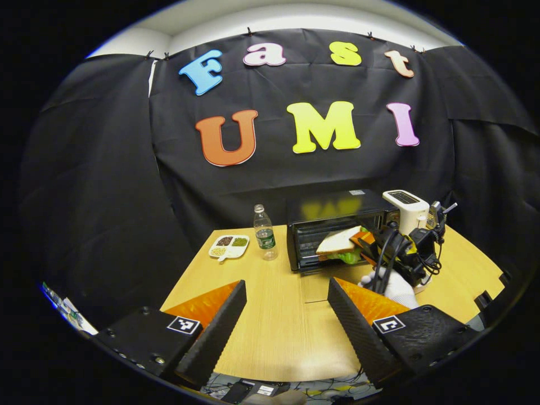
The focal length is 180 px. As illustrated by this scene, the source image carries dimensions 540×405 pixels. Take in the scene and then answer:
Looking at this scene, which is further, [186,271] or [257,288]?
[186,271]

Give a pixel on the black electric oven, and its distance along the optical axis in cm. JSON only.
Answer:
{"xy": [325, 216], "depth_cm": 45.3}

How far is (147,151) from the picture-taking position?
71.9 cm

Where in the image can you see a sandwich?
(337, 242)

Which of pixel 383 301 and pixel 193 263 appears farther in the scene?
pixel 193 263

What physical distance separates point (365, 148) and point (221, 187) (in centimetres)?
78.1

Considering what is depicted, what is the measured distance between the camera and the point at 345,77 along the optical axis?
0.694m

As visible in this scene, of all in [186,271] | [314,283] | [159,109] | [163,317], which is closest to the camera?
[163,317]

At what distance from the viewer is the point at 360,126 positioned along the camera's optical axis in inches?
30.62

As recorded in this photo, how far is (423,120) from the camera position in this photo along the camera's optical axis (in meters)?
0.652

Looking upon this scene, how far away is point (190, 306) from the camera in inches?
3.60

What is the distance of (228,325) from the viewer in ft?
0.299

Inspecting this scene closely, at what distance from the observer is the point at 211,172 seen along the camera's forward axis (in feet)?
2.852

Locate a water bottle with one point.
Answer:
[266,232]

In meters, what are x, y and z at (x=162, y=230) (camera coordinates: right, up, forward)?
(-0.567, -0.158, 0.806)

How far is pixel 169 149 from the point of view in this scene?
0.802 m

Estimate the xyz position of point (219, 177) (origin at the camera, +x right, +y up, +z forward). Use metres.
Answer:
(-0.256, 0.143, 0.877)

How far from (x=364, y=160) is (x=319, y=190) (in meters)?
0.304

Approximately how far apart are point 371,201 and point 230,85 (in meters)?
0.901

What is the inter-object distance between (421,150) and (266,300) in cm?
113.3
